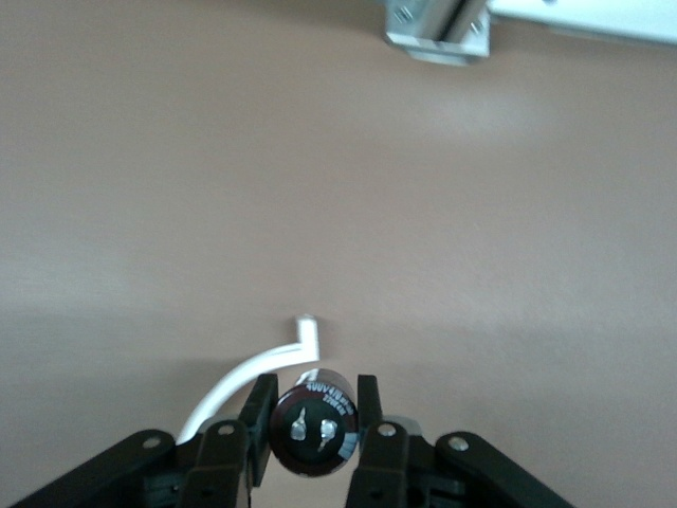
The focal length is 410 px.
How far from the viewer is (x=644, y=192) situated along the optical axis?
32.1cm

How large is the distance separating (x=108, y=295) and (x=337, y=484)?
0.625ft

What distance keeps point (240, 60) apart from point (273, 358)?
8.34 inches

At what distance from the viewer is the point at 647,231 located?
316mm

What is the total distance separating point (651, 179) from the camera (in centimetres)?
32.3

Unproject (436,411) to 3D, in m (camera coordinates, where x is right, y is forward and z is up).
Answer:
(0.064, 0.276, -0.103)

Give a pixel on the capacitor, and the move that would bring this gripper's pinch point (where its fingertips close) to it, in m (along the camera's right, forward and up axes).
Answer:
(315, 425), offset (0.002, -0.036, 0.010)

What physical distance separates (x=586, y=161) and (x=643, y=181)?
0.050m

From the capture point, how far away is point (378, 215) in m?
0.291

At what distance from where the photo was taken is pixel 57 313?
0.256m

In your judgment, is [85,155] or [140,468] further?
[85,155]

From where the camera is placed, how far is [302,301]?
27.5 cm

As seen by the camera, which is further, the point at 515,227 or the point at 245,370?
the point at 515,227

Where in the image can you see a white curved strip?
[246,379]

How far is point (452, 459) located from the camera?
0.340ft

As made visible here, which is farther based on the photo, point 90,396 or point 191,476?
point 90,396

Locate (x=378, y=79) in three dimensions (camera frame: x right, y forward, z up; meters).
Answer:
(0.027, 0.307, 0.134)

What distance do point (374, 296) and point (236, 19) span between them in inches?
8.93

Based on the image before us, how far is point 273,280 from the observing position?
275 mm
